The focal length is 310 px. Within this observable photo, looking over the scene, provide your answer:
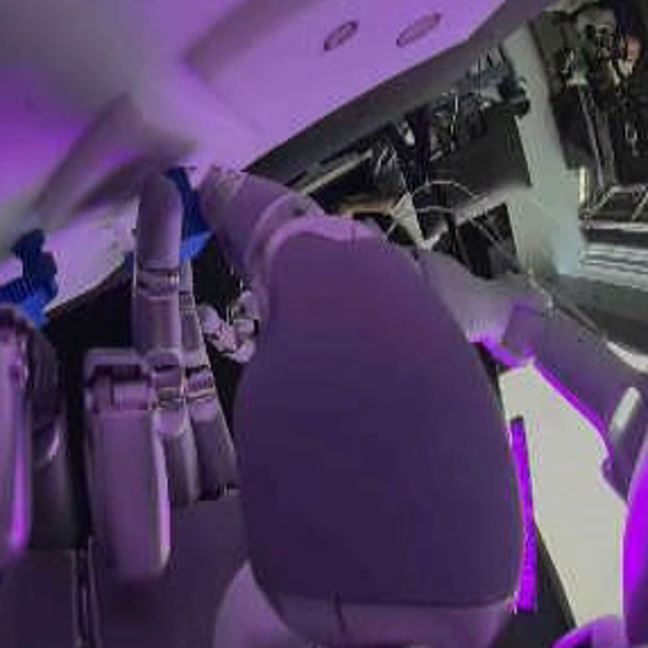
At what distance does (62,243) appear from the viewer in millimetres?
106

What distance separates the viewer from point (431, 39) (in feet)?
0.441

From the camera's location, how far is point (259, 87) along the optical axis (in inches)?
3.40

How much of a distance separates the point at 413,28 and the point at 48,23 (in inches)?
5.03

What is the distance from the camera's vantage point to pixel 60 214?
0.225ft

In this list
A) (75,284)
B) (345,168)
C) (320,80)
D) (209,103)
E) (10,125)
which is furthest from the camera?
(345,168)

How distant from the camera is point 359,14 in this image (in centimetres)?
7.5

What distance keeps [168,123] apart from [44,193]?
45 millimetres

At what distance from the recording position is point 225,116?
0.359 feet

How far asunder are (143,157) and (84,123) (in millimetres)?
28

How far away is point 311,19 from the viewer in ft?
0.214

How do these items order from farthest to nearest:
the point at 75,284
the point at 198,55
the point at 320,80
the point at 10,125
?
the point at 75,284, the point at 320,80, the point at 198,55, the point at 10,125

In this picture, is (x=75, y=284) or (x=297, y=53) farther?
(x=75, y=284)

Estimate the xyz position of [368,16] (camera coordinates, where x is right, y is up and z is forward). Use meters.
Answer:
(0.018, 0.076, 0.078)

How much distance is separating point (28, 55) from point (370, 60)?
0.131m

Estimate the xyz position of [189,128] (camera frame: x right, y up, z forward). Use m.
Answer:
(-0.046, 0.058, 0.094)

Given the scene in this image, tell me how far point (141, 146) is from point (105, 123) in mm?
17

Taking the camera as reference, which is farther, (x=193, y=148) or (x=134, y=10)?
(x=193, y=148)

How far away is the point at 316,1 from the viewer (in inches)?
2.36

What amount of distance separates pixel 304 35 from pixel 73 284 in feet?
0.751

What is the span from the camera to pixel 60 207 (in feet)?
0.218

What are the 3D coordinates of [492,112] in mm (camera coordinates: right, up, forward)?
(782, 718, 1150)

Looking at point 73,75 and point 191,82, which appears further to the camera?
point 191,82
